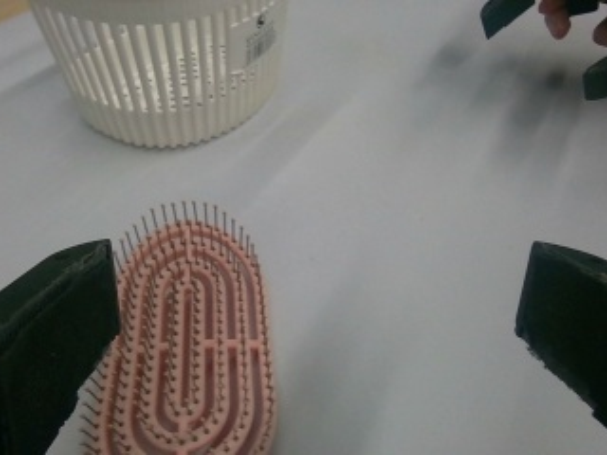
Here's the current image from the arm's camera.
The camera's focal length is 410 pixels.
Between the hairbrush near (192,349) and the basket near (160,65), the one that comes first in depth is the hairbrush.
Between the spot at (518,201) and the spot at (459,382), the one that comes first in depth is the spot at (459,382).
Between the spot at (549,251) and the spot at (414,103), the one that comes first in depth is the spot at (549,251).
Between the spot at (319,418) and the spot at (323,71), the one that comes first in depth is the spot at (319,418).
